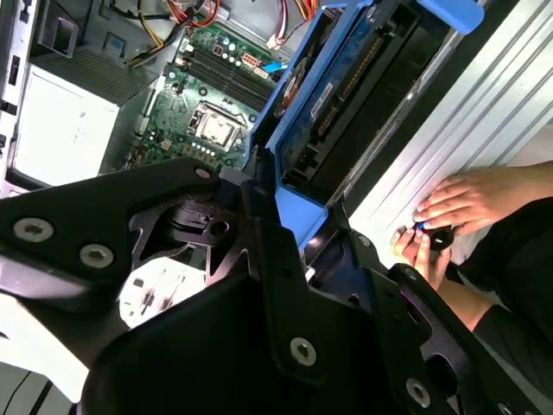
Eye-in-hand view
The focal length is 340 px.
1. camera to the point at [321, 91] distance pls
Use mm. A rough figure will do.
139 mm
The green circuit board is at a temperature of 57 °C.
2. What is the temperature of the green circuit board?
The green circuit board is at 57 °C.
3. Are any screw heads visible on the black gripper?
Yes, several silver screw heads can be seen on it.
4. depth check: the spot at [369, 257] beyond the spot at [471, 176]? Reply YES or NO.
NO
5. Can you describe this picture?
A black gripper reaches over an open computer with a green circuit board and blue plastic parts, while a person's hands hold a small dark object off to the right.
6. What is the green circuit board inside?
An open computer case
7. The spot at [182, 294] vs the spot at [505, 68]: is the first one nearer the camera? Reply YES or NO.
NO
